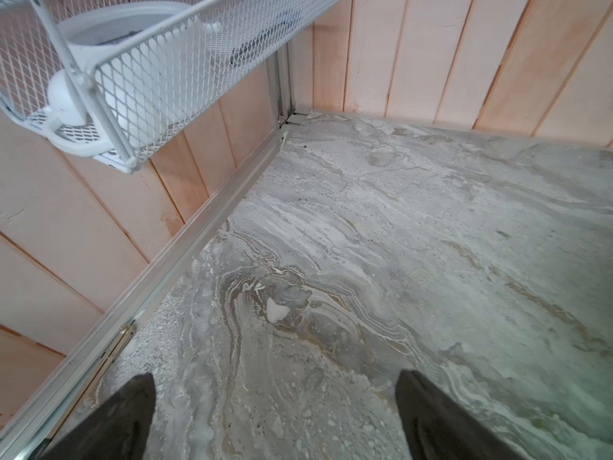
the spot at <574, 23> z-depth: 29.6 cm
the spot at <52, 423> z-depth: 15.8 cm
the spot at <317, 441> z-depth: 15.9 cm
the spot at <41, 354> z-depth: 21.0 cm
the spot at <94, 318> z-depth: 25.0 cm
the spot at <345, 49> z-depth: 38.3 cm
